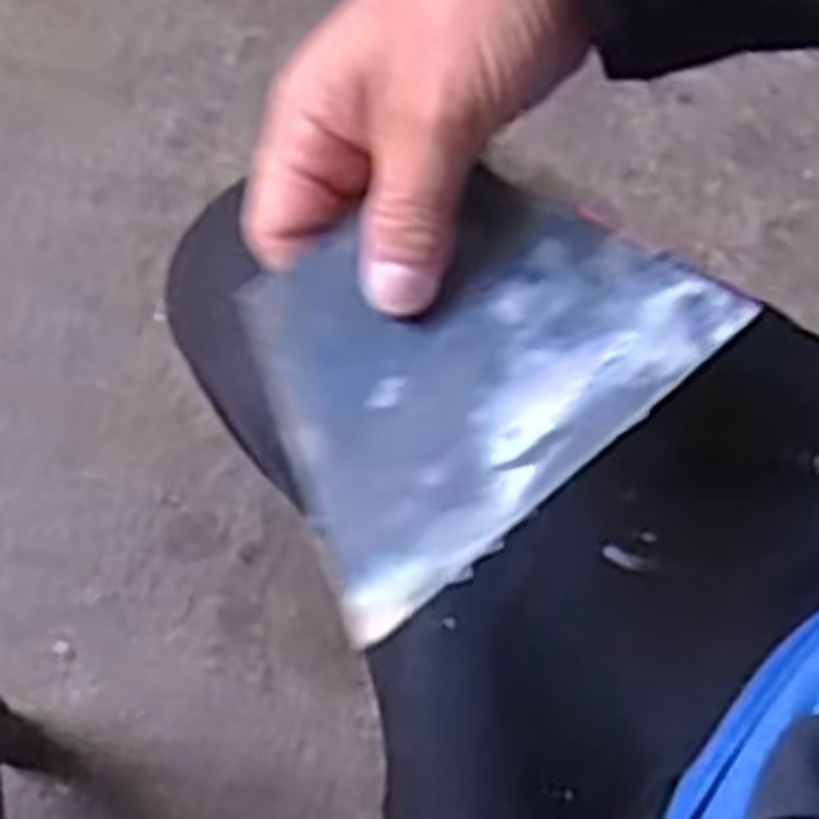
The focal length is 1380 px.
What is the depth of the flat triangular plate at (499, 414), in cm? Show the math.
Opposite edges: (351, 645), (747, 296)
True size ≈ 15.2 cm
Size in the image = √((747 - 351)² + (645 - 296)²) = 528 px
Distance from the camera = focal length · true size / size in the image = 1380 · 15.2 / 528 = 39.7 cm
